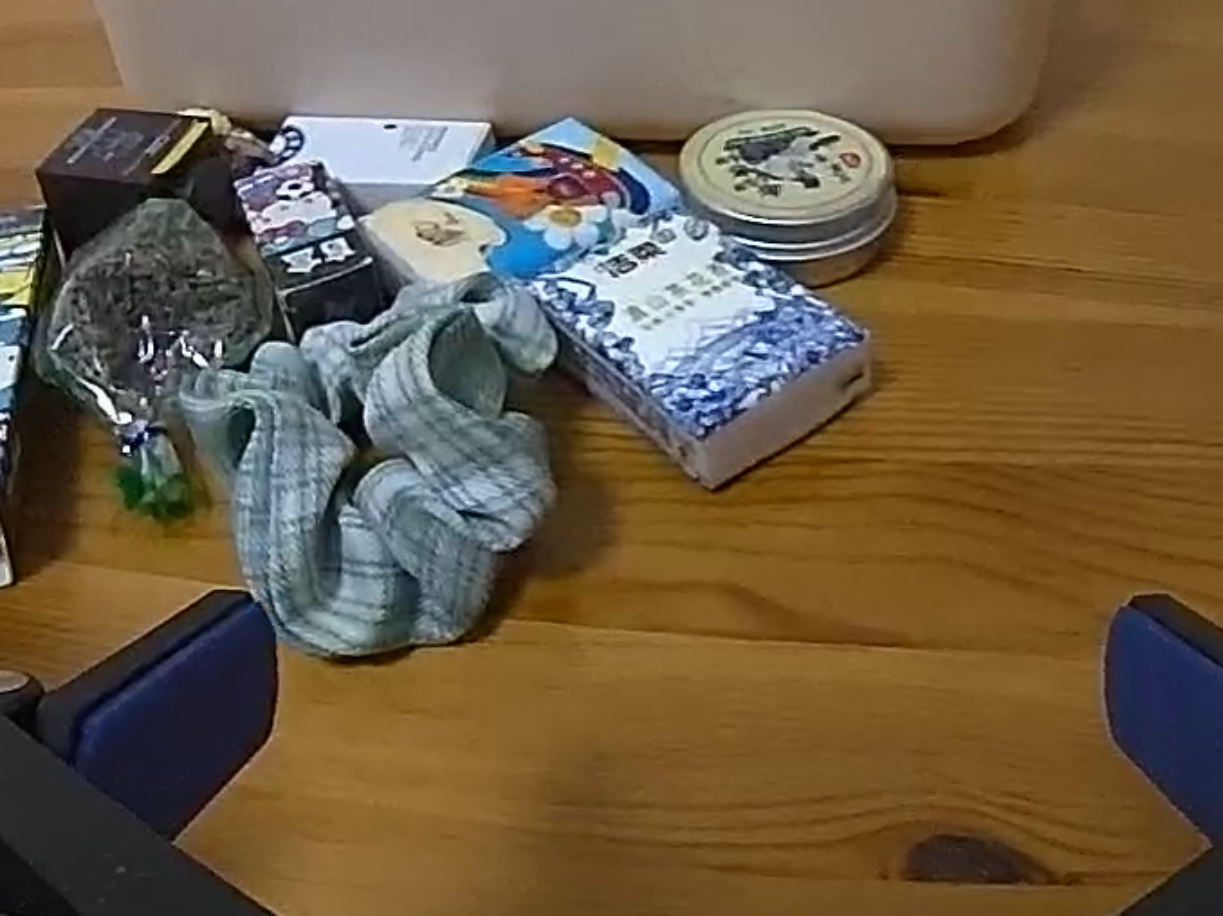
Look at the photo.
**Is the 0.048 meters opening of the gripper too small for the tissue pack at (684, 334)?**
yes

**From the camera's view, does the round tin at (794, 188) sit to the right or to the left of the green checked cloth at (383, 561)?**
right

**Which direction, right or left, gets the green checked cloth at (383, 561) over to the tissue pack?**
right

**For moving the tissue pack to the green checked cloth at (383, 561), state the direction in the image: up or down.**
down

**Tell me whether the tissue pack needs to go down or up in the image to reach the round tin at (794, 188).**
up

